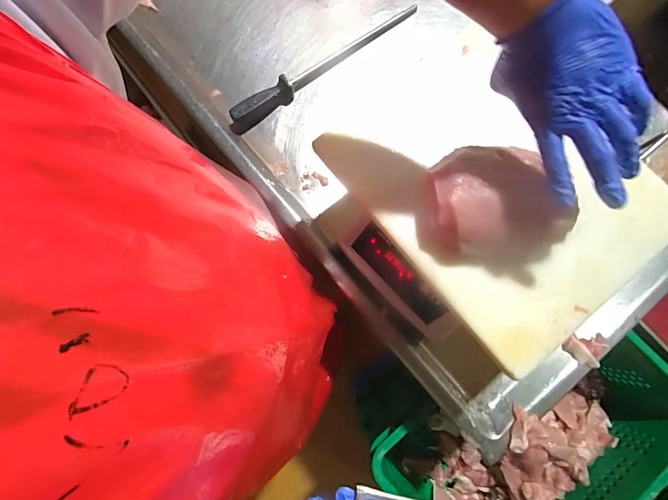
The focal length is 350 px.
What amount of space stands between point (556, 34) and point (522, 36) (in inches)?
0.98

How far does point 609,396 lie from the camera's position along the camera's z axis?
81.5cm

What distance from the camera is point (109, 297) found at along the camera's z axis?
16.5cm

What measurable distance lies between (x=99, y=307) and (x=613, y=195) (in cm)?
38.1

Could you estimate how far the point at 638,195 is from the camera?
419 millimetres

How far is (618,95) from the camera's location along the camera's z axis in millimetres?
286

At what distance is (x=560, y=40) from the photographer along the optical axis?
26.9cm

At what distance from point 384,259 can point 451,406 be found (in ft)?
0.799

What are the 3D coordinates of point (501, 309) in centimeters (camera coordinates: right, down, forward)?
(18.9, 6.7, 39.8)

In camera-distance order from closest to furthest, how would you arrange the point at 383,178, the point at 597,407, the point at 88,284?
the point at 88,284, the point at 383,178, the point at 597,407

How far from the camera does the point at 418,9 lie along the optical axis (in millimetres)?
682

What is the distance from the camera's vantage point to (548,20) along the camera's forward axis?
0.836 ft

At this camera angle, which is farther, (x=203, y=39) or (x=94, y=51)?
(x=203, y=39)

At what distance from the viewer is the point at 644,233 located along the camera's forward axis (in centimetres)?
41.7

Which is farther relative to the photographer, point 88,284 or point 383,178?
point 383,178

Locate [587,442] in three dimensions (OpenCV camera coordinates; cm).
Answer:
(50.2, 38.1, 70.1)

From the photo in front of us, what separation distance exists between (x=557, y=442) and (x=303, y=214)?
681 millimetres

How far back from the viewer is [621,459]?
666 millimetres

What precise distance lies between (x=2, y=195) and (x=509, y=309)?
1.399 ft

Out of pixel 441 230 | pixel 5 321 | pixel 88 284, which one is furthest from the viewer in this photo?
pixel 441 230

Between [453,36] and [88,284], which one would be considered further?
[453,36]

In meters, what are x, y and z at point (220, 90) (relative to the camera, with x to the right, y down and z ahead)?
(-0.213, -0.300, 0.665)

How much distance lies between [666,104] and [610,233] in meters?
0.448
